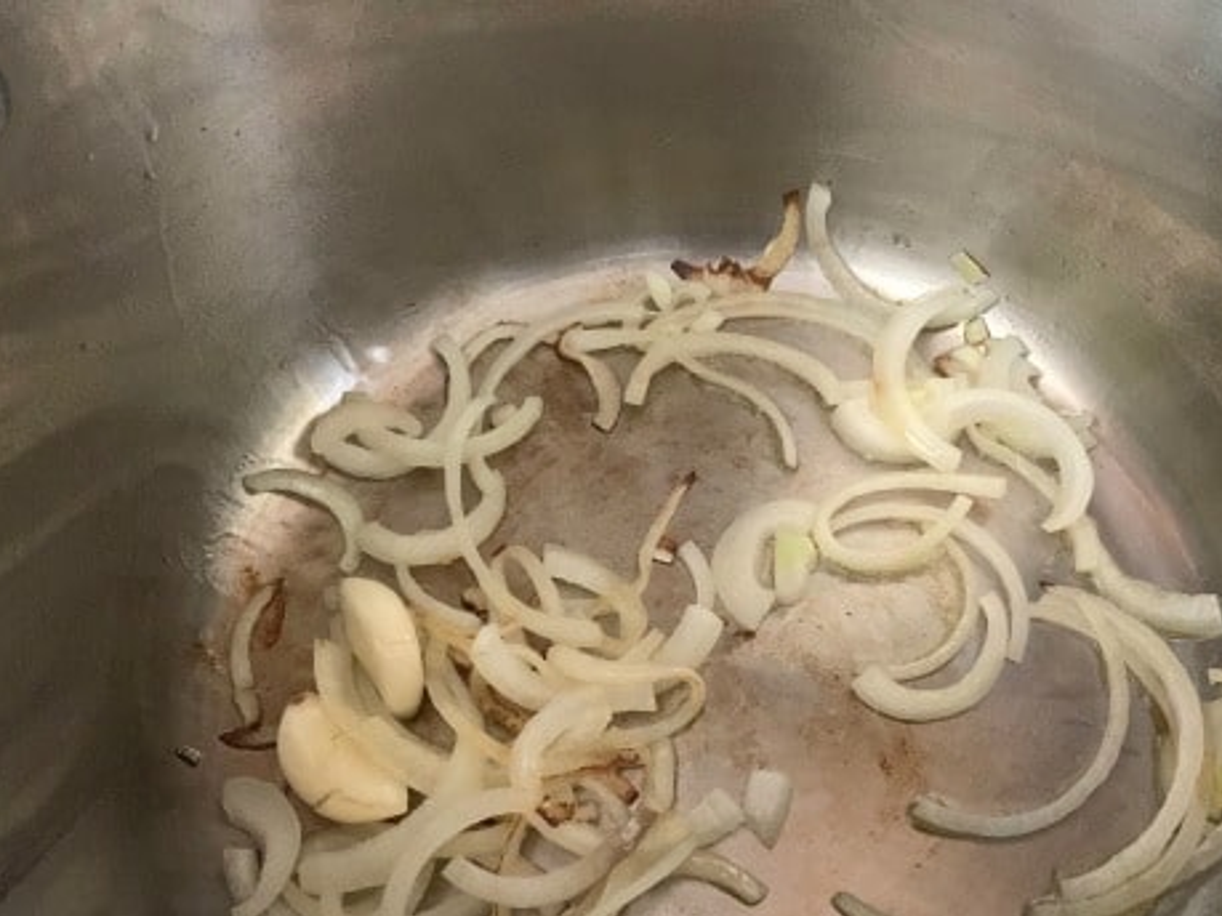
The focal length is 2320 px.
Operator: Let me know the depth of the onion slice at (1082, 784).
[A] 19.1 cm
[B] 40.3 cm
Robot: B
